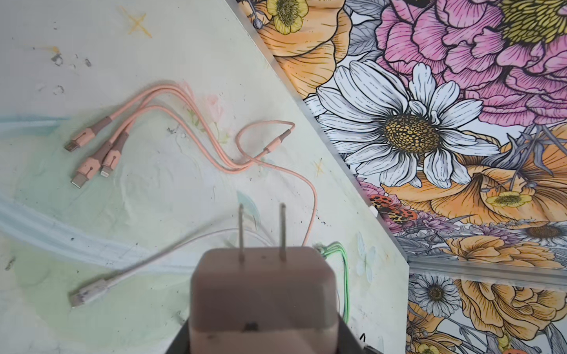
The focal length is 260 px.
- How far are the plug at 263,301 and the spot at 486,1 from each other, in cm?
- Just about 39.1 centimetres.
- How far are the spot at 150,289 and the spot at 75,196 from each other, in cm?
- Just about 9.4 centimetres.
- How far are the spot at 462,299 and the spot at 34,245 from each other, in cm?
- Just about 98.7 centimetres.
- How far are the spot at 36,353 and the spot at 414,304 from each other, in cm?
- Just about 95.0 centimetres.
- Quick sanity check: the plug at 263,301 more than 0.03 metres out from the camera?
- yes
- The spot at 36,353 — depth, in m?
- Roughly 0.160 metres.
